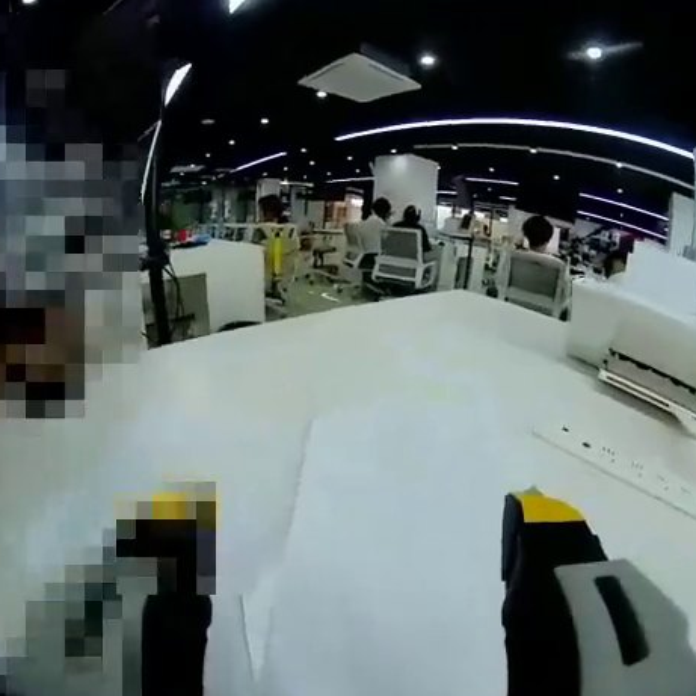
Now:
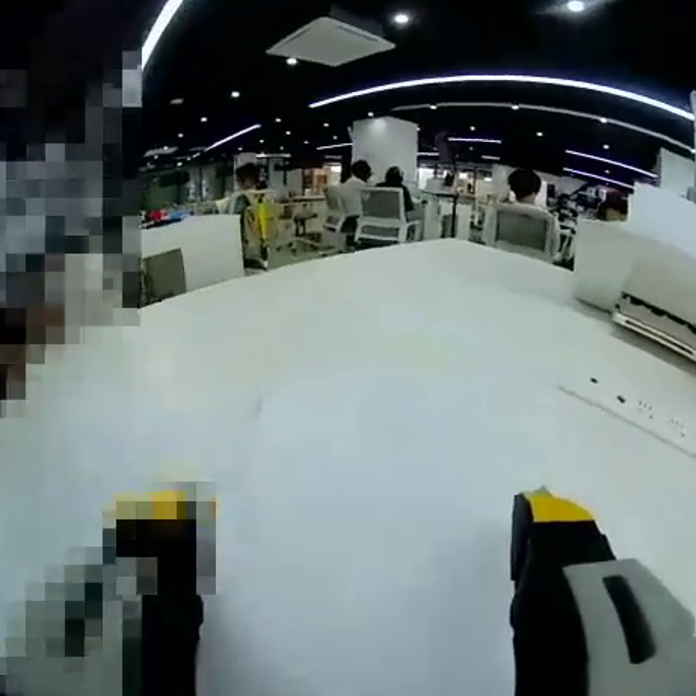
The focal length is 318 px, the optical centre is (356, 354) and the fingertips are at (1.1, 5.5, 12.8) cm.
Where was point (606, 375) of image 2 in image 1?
[579, 425]
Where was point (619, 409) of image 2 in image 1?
[584, 454]
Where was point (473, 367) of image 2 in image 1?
[467, 416]
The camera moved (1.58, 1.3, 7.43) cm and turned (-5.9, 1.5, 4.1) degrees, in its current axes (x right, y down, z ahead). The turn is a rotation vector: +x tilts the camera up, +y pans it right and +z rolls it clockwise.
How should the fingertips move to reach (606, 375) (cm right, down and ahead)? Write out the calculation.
Match in image 1: (579, 425)
Lens distortion: too large to triangulate
Depth by eye ≈ 23.6 cm
Right of the camera ≈ 24.2 cm
Down from the camera ≈ 2.0 cm
From the fingertips = (right, down, depth) - fingertips = (24.2, 2.0, 23.6) - (1.1, 5.5, 12.8) = (23.1, -3.5, 10.8) cm
Between the fingers? no
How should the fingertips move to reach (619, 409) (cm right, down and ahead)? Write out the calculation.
Match in image 1: (584, 454)
Lens distortion: too large to triangulate
Depth by eye ≈ 19.0 cm
Right of the camera ≈ 21.6 cm
Down from the camera ≈ 4.5 cm
From the fingertips = (right, down, depth) - fingertips = (21.6, 4.5, 19.0) - (1.1, 5.5, 12.8) = (20.5, -1.0, 6.2) cm
Between the fingers? no
